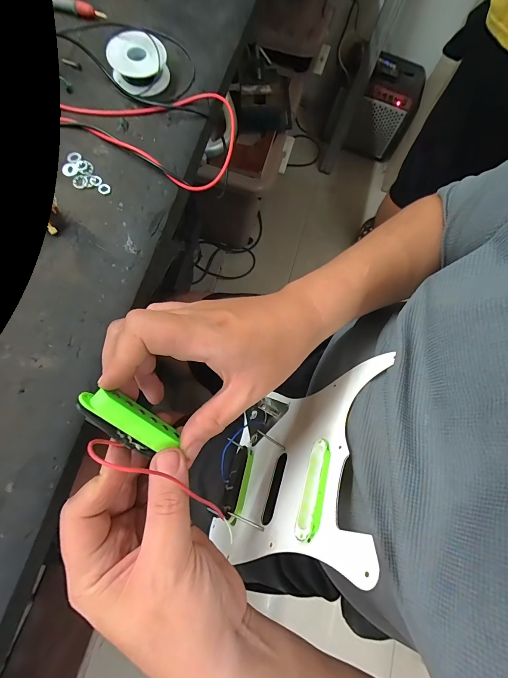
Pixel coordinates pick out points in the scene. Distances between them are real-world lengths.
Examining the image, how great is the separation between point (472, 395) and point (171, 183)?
1.083 feet

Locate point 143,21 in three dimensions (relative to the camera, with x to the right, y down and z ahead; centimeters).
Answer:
(-13.5, -38.8, 36.0)

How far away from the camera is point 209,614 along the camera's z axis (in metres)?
0.167

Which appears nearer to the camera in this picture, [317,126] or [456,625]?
[456,625]

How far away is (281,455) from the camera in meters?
0.317

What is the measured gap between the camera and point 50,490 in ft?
0.788

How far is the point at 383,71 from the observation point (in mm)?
1060

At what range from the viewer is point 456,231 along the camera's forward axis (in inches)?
11.17

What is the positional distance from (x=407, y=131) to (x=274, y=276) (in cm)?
82.5

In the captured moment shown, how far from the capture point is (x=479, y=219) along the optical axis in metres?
0.257

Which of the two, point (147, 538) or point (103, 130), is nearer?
point (147, 538)

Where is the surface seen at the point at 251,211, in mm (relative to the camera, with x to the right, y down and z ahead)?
(-10, -470, 1088)

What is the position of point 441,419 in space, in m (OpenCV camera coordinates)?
(0.144, 0.062, 0.226)

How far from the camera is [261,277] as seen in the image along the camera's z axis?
115.3cm

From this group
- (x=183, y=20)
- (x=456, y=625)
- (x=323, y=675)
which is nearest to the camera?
(x=456, y=625)

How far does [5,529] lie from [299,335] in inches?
10.63

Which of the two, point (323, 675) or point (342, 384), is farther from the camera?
point (342, 384)

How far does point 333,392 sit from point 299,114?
4.465 ft

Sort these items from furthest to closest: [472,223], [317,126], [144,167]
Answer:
[317,126]
[144,167]
[472,223]

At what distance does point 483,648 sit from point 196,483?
28.4cm

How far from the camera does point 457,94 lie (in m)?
0.631

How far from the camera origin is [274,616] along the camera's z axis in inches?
14.28

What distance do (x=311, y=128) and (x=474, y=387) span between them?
142.4 cm
